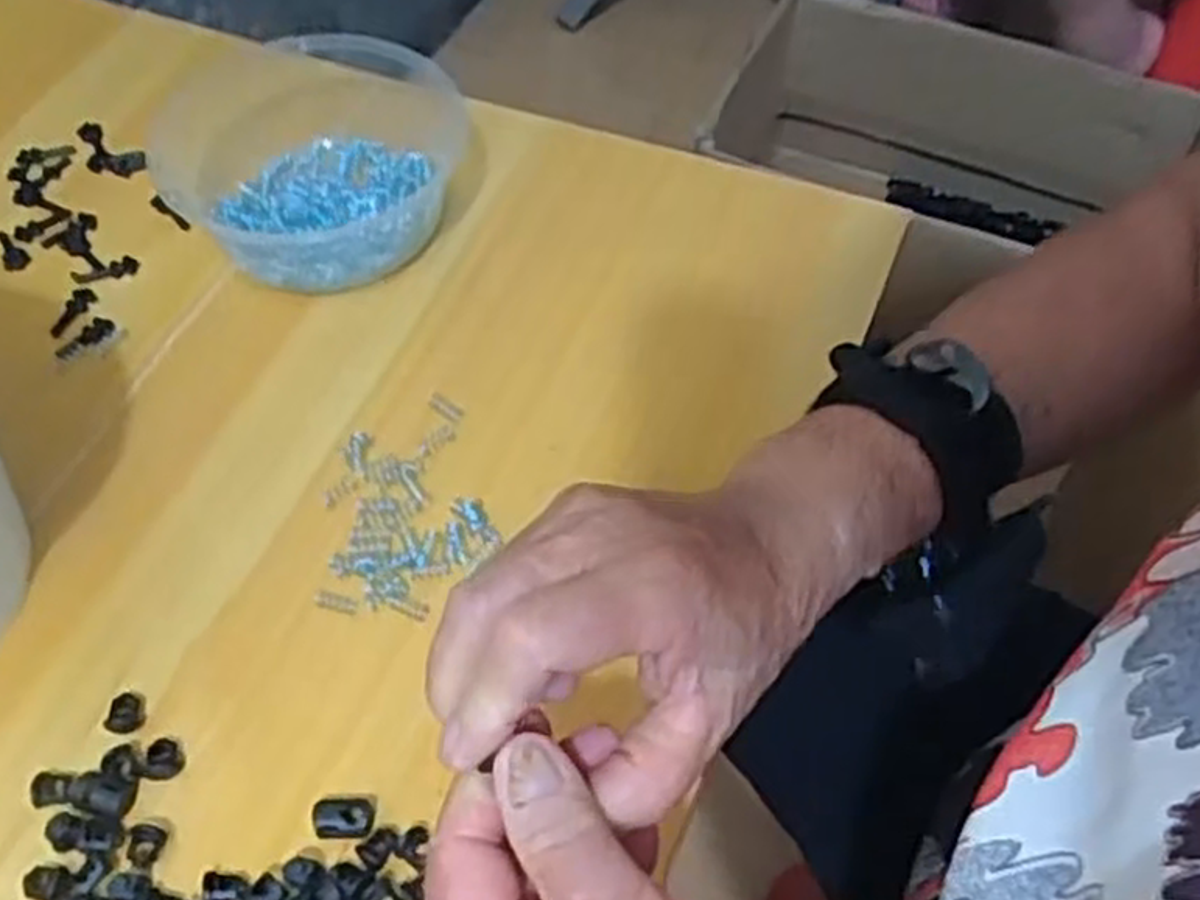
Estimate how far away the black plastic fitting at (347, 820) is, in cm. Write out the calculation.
Opposite edges: (311, 817), (375, 817)
Real span ≈ 2.3 cm
Apparent span = 375 - 311 = 64 px
Focal length ≈ 1150 px
Distance from the camera = focal length × real span / apparent span = 1150 × 2.3 / 64 = 41.3 cm
